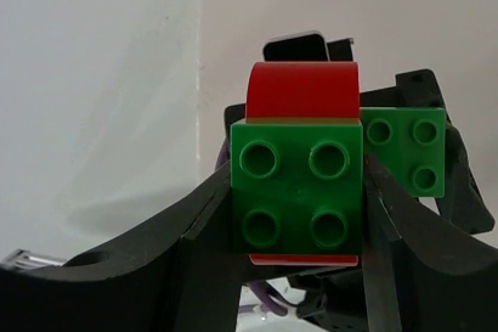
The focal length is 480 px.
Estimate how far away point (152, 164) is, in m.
0.866
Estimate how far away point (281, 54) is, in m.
0.325
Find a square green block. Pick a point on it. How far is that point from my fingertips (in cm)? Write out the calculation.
Where the fingertips would meet: at (304, 161), depth: about 14.9 cm
Square green block: at (296, 174), depth: about 11.7 cm
Ahead = object depth - fingertip depth = 11.7 - 14.9 = -3.2 cm
Right of the fingertips: about -0.1 cm
Down from the fingertips: about -0.1 cm
Distance = sqrt(ahead^2 + right^2 + down^2) = sqrt((-3.2)^2 + (-0.1)^2 + (-0.1)^2) = 3.2 cm
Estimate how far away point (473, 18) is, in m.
0.678
